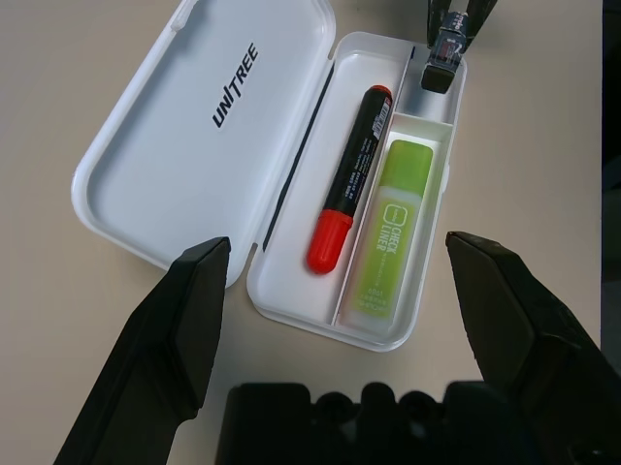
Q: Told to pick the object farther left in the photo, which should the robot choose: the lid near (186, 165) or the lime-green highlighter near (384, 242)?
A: the lid
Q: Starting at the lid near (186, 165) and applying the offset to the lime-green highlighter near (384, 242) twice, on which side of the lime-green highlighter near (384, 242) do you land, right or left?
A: right
